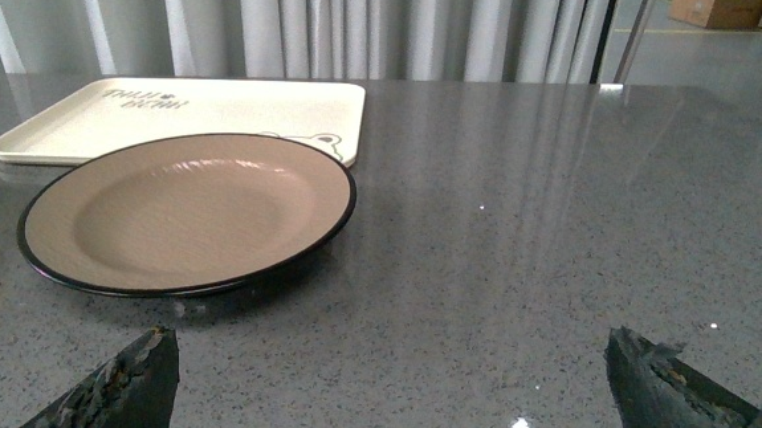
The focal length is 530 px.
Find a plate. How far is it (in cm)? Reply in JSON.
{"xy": [188, 214], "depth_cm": 39.7}
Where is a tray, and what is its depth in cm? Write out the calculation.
Pixel: (113, 114)
Endpoints: (24, 121), (359, 121)
Span in pixels = 359 - 24 = 335 px
Real span ≈ 38.0 cm
Depth = focal length · real span / span in pixels = 530 · 38.0 / 335 = 60.1 cm
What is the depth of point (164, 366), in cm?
9.3
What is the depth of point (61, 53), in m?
0.839
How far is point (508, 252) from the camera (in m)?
0.395
